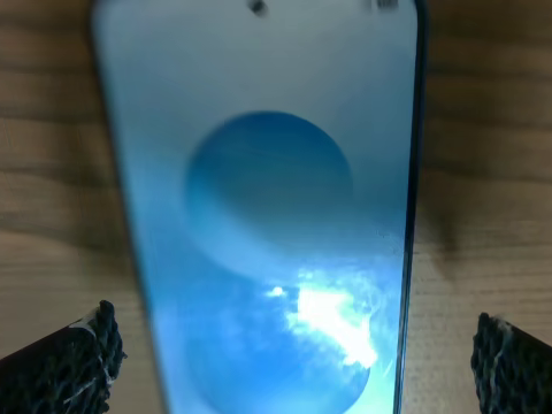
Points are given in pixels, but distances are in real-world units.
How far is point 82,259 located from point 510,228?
0.407 feet

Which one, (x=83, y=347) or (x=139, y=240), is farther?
(x=139, y=240)

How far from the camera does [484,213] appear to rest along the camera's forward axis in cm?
10.4

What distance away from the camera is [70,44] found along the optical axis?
0.092 m

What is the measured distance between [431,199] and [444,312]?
38 millimetres

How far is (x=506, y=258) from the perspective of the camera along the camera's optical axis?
10.8 centimetres

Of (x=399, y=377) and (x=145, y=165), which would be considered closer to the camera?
(x=145, y=165)

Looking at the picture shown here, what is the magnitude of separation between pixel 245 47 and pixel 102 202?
0.184ft

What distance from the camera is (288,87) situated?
0.093 metres

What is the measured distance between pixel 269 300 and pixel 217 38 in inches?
2.83

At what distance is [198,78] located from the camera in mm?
93

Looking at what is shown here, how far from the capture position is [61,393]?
0.268 feet

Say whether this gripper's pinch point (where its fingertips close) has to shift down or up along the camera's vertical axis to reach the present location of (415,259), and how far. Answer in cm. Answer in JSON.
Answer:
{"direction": "up", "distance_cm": 1.8}

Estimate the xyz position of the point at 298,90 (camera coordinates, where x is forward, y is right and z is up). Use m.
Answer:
(0.093, 0.006, 0.029)

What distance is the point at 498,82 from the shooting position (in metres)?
0.092

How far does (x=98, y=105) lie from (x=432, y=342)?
120mm

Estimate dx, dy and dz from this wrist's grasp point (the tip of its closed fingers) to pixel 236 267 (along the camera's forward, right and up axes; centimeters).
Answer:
(1.2, -1.7, 1.7)

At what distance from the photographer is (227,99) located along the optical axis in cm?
9.4

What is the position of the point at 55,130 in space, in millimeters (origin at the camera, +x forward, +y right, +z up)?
(98, -56, 19)

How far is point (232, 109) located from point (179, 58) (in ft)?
0.057

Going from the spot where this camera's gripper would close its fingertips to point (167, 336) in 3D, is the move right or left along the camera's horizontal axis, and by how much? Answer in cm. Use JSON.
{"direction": "left", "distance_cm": 3.9}

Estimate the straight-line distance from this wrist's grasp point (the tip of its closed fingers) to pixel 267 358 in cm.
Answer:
2.7

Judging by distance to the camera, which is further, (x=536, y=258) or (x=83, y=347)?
(x=536, y=258)

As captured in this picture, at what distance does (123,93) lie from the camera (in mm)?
95

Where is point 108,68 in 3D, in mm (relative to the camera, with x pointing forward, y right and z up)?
(93, -40, 34)
